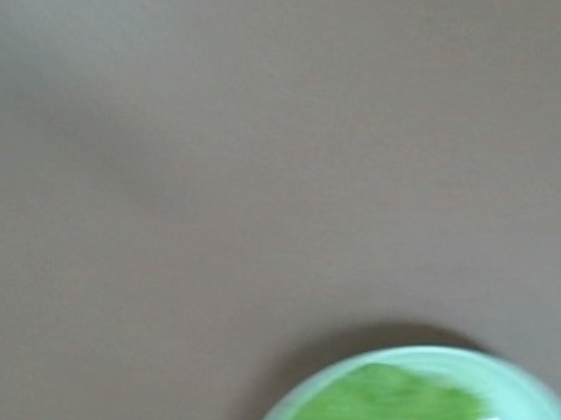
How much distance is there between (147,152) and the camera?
380mm

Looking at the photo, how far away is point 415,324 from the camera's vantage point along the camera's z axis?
391 millimetres

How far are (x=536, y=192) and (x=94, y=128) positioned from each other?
9.45 inches

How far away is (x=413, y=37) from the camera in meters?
0.38

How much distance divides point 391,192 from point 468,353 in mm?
96

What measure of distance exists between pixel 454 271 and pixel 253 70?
15.4cm

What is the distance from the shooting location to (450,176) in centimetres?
38.5

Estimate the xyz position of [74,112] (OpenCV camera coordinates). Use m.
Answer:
(-0.106, -0.050, 0.377)

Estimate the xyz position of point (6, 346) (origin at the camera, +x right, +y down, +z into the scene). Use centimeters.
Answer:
(-14.7, 7.4, 38.2)

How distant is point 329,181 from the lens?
1.259 ft

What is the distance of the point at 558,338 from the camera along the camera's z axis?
1.288 feet

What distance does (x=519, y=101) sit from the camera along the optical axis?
0.38 meters

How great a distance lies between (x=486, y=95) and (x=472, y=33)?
3.3cm

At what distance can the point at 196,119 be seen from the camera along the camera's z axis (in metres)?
0.38

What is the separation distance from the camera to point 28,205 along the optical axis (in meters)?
0.38

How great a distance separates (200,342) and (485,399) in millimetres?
162

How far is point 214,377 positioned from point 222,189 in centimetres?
10.4

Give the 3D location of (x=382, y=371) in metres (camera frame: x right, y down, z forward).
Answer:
(0.056, 0.088, 0.377)
